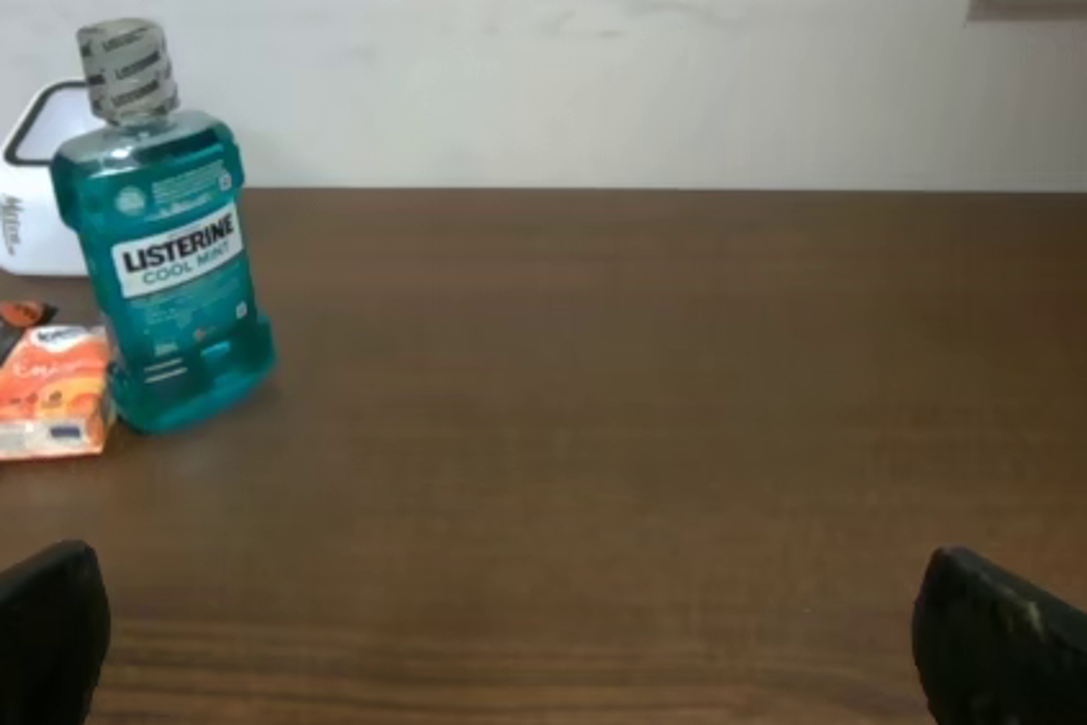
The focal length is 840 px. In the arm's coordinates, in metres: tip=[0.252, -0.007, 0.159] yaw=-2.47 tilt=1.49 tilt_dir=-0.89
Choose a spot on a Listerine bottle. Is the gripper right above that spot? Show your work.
Listerine bottle: pixel (170, 281)
Going straight down, the gripper lands: below the image
Offset right in the image ≈ -0.146 m
Offset up in the image ≈ 0.241 m
Image right, in the arm's axes = (cos(yaw), sin(yaw)) = (cos(-2.47), sin(-2.47)) = (-0.783, -0.622)
Image up, in the arm's axes = (-sin(yaw), cos(yaw)) = (0.622, -0.783)
Move = offset right × image right + offset up × image up = -0.146 × (-0.783, -0.622) + 0.241 × (0.622, -0.783) = (0.264, -0.098) m
Target = tip + move = (0.252, -0.007) + (0.264, -0.098) = (0.516, -0.105) m
Distance to move = √(0.264² + (-0.098)²) = 0.282 m
Lined up (within 0.02 m)? 0.282 ≥ 0.02, so no
